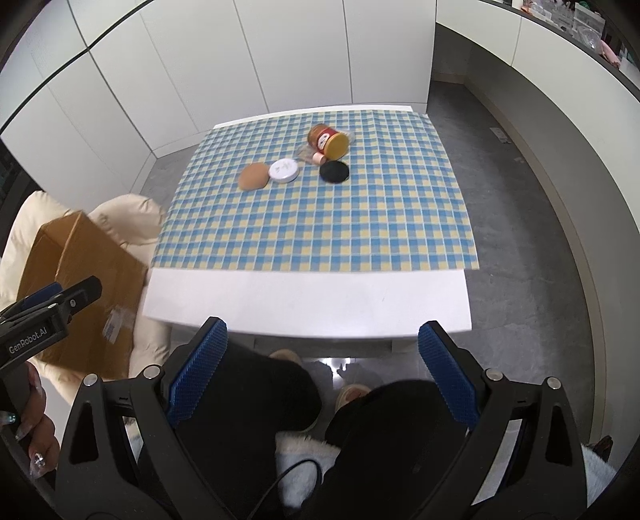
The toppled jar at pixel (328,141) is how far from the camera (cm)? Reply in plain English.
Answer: Looking through the camera, the toppled jar at pixel (328,141) is about 41.3 cm away.
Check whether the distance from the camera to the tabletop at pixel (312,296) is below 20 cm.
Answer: No
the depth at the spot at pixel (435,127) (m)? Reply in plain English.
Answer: The range from the camera to the spot at pixel (435,127) is 1.143 m.
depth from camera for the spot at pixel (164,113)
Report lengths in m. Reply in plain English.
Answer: The spot at pixel (164,113) sits 1.077 m from the camera.
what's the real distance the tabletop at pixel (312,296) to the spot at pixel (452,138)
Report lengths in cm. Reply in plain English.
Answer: Measured point to point, the tabletop at pixel (312,296) and the spot at pixel (452,138) are 124.0 cm apart.
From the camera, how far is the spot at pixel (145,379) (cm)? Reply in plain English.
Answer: The spot at pixel (145,379) appears at a camera distance of 6.0 cm.
